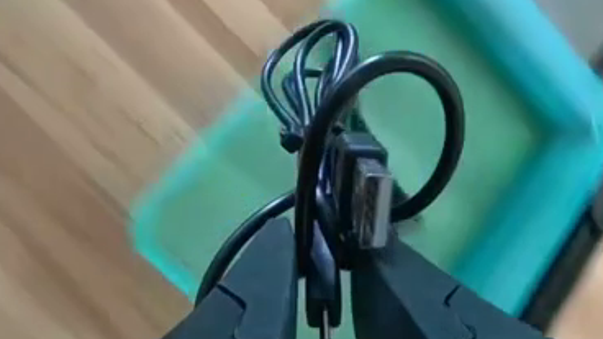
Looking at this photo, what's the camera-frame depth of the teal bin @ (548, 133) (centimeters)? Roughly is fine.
38 centimeters
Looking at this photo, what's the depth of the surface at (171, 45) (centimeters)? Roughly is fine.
30 centimeters
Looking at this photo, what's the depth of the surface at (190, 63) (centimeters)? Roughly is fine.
31 centimeters
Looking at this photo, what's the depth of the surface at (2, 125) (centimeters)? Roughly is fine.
27 centimeters
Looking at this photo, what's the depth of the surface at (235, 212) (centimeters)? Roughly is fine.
31 centimeters
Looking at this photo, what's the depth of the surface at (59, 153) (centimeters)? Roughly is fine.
28 centimeters
